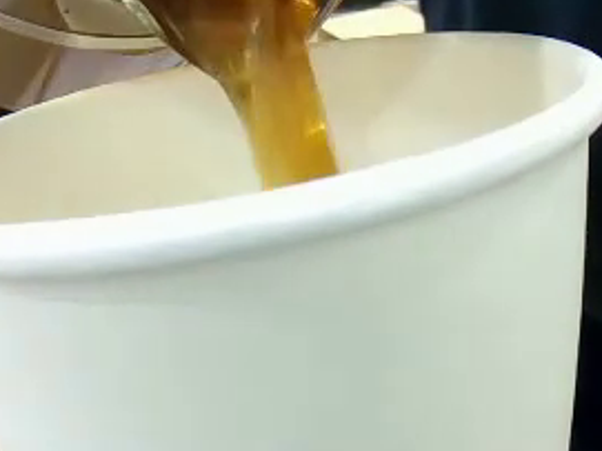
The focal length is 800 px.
Prompt: What's the depth to the surface at x=445, y=321? Roughly is fine.
Response: Approx. 67mm.

Prompt: When you look at this picture and think about how far things are from the camera, which would you say is nearer, the surface at x=161, y=176 or the surface at x=109, y=398?
Response: The surface at x=109, y=398.

Prompt: Depth reading at the surface at x=274, y=425? Roughly is fine.
Response: Approx. 67mm.

Prompt: please estimate depth for the surface at x=412, y=354
Roughly is fine.
Response: Approx. 67mm.

Prompt: please estimate depth for the surface at x=94, y=389
Roughly is fine.
Response: Approx. 67mm.

Prompt: How much distance separates the camera from the surface at x=149, y=229? Roughly is fine.
Response: Approx. 58mm.

Prompt: what's the real distance the surface at x=94, y=389 to the surface at x=445, y=321
Roughly is fine.
Response: Approx. 31mm.

